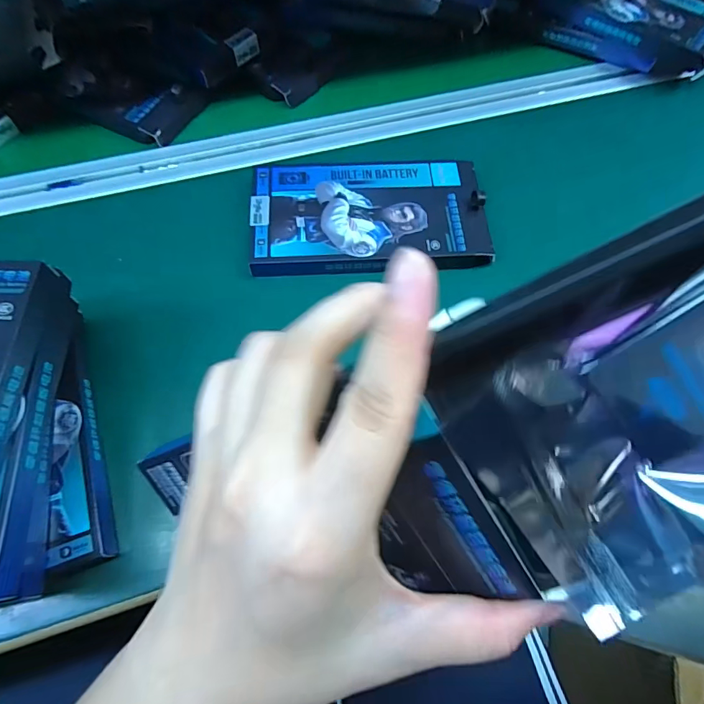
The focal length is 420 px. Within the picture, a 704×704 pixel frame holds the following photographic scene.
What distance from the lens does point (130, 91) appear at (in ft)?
1.252

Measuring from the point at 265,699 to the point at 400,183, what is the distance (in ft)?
1.066

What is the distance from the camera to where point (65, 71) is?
1.204 feet

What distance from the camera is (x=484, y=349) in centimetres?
11.7

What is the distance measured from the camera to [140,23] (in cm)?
37.0

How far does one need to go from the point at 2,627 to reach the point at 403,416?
26.6 cm

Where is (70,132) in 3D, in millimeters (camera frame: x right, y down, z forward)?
(-249, -195, 375)

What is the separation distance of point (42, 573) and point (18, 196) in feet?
0.952

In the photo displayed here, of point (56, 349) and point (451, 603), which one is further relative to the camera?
point (56, 349)

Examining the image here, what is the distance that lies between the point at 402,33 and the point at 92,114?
0.308 meters

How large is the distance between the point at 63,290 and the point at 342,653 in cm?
23.8

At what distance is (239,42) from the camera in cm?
37.6

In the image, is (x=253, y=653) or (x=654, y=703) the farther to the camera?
(x=654, y=703)

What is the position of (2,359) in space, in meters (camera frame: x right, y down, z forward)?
(-0.164, 0.003, 0.199)

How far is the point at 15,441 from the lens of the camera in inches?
7.88

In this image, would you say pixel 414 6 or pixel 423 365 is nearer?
pixel 423 365

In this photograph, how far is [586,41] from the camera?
42.0cm

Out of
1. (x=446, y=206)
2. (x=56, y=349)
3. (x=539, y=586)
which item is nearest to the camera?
(x=539, y=586)

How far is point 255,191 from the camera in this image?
33.0cm

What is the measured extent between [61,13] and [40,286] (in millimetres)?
275

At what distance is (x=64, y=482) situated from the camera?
24.3 centimetres

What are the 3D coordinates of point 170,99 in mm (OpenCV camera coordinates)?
(-157, -217, 365)

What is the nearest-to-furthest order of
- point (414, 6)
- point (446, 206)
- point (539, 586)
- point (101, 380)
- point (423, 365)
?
1. point (423, 365)
2. point (539, 586)
3. point (101, 380)
4. point (446, 206)
5. point (414, 6)
